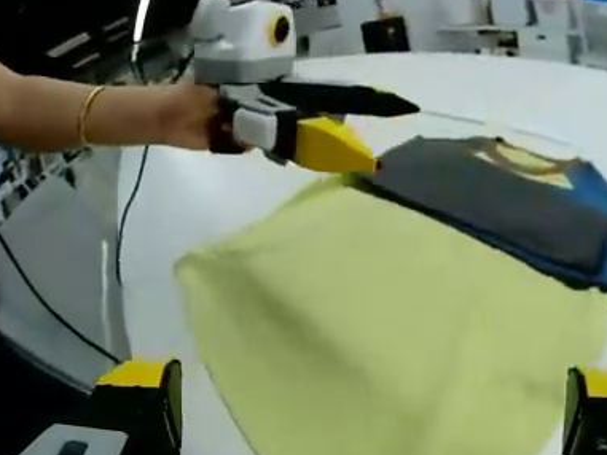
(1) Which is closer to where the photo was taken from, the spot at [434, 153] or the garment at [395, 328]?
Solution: The garment at [395, 328]
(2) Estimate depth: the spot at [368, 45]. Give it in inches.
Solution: 104.9 in
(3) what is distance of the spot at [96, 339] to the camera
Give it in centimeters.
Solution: 27.5 cm
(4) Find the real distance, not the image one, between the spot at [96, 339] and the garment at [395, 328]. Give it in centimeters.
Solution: 27.9 cm
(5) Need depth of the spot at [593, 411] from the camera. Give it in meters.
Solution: 0.054 m
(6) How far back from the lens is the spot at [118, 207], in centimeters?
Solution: 63.2 cm
